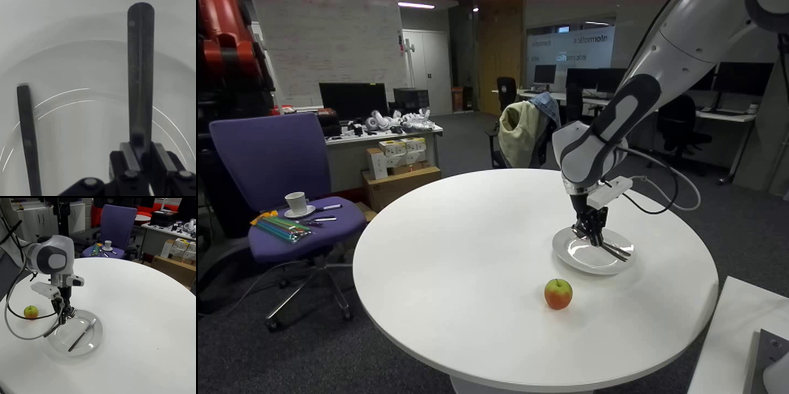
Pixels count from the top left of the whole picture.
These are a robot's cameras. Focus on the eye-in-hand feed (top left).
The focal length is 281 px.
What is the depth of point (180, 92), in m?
0.215
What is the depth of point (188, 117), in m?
0.216
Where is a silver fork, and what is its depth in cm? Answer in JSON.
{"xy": [141, 71], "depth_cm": 16.4}
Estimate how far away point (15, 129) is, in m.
0.248
